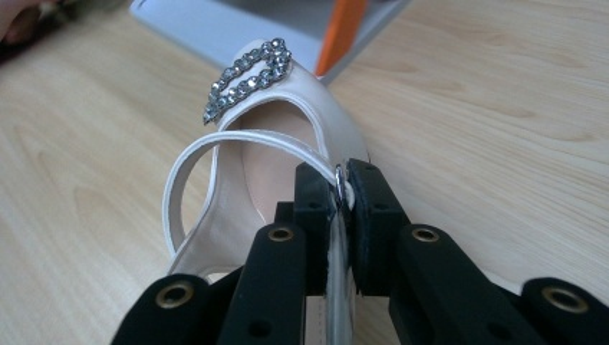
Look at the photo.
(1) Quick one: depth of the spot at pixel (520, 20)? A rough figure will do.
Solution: 247 millimetres
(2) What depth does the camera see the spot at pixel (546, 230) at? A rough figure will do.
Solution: 168 millimetres
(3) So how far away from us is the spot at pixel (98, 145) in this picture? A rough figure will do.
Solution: 246 millimetres
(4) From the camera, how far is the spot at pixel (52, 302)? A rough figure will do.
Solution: 186 millimetres
